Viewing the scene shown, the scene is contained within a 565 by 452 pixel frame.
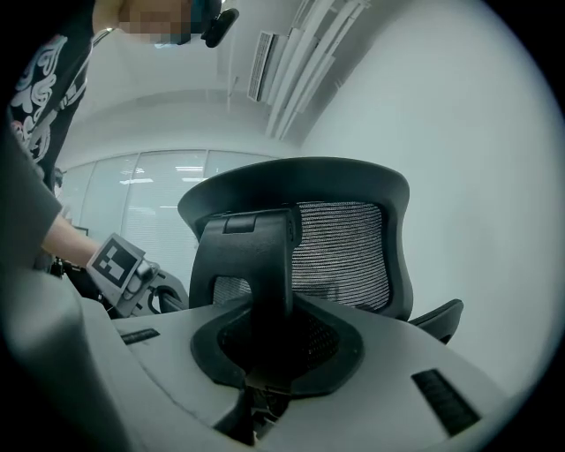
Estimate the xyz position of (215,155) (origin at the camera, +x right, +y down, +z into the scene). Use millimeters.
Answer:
(-909, -932, 1579)

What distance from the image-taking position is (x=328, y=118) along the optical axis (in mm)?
1250

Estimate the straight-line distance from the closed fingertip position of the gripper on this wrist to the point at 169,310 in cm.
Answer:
20.9

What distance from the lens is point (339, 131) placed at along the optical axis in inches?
43.79

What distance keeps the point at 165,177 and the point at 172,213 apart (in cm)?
51.5

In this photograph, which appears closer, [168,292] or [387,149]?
[168,292]

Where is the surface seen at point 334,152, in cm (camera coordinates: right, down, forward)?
(52.1, -73.8, 121.6)

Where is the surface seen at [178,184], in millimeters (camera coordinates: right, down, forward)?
(-1307, -509, 1387)

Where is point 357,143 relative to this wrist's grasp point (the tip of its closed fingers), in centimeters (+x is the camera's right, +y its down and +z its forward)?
(62.1, -72.6, 81.7)

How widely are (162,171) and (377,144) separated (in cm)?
231.9

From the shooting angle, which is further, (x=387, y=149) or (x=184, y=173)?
(x=184, y=173)

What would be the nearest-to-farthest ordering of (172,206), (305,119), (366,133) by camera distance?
(366,133)
(172,206)
(305,119)

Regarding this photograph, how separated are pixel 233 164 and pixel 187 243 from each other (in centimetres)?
114.6

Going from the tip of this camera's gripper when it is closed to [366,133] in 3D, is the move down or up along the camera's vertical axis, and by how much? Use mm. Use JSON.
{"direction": "up", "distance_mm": 759}

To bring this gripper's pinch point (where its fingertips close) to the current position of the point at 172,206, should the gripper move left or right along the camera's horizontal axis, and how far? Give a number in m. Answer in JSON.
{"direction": "left", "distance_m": 1.326}

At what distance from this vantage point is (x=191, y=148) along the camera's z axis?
147.2 cm

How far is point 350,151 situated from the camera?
1.008 metres

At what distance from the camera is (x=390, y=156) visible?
2.181 ft

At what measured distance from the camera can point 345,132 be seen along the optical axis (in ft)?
3.397

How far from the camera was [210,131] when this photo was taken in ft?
5.202

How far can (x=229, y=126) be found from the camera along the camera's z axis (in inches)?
66.26

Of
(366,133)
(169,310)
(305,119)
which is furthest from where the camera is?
(305,119)

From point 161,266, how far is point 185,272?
317 mm

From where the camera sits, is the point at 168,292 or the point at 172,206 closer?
the point at 168,292

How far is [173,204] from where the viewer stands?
52.71 inches

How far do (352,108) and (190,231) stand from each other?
210.7 cm

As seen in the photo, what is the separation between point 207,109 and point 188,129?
0.512 metres
